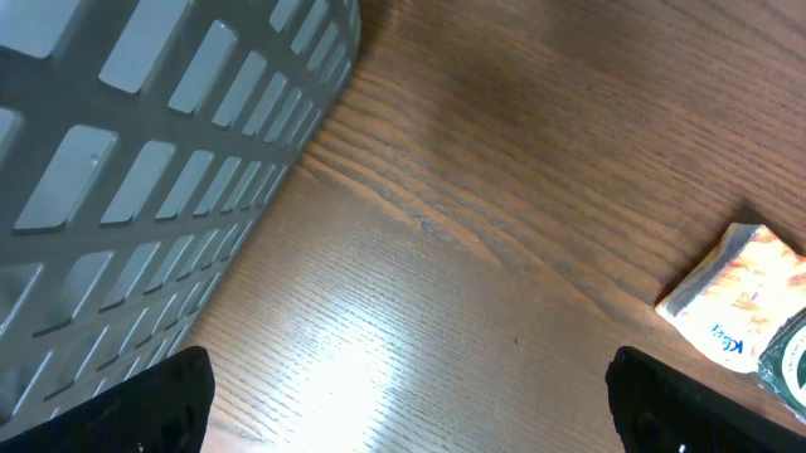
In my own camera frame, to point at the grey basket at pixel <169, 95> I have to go up.
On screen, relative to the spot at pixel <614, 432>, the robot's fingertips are higher.
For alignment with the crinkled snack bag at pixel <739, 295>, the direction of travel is right.
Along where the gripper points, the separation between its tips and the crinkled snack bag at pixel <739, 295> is 12.2 cm.
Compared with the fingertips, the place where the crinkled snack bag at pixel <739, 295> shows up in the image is higher.
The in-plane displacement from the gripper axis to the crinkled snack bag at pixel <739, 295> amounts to 19.3 cm right and 6.5 cm down.
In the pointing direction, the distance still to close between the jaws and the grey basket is 4.6 cm.
